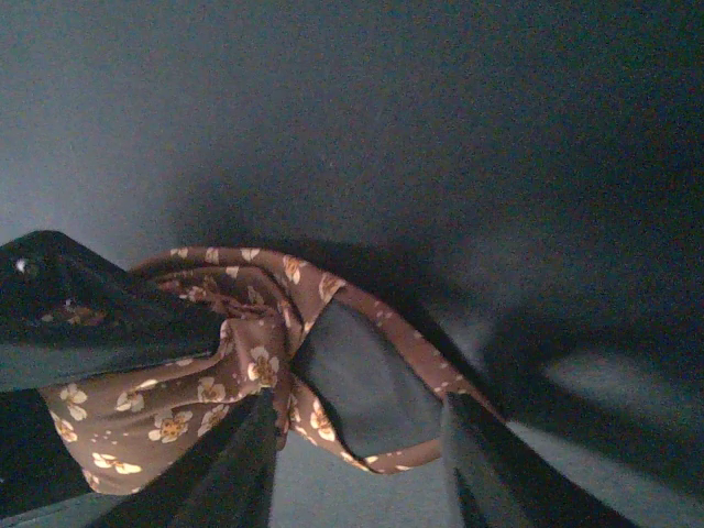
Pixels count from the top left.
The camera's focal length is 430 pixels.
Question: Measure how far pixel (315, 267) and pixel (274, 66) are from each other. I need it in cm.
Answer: Around 5.0cm, point to point.

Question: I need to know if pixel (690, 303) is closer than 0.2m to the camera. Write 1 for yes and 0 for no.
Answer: 1

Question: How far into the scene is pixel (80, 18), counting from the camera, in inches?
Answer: Looks like 5.7in.

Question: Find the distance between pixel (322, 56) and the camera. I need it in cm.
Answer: Around 9.3cm.

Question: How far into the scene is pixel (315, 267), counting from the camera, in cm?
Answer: The camera is 11.2cm from pixel (315, 267).

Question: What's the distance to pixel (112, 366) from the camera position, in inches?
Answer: Around 4.3in.

